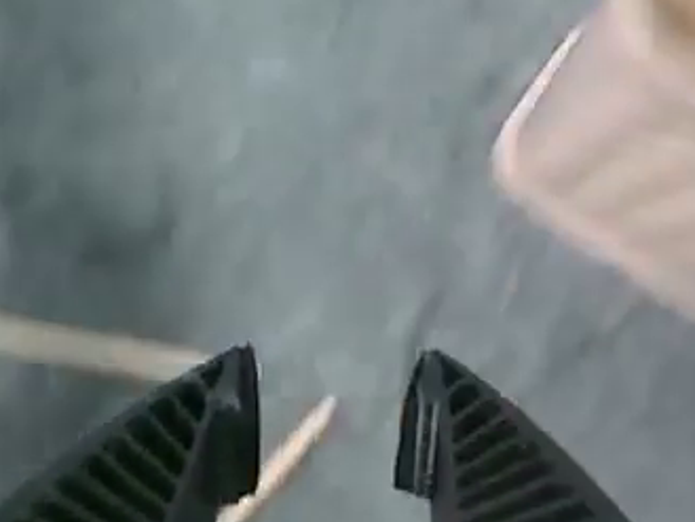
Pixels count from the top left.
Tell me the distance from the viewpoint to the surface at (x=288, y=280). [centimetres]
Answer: 32.0 cm
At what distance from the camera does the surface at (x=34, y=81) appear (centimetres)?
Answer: 32.7 cm
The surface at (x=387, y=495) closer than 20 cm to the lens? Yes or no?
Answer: no
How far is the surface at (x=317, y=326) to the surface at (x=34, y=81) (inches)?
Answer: 5.1 in
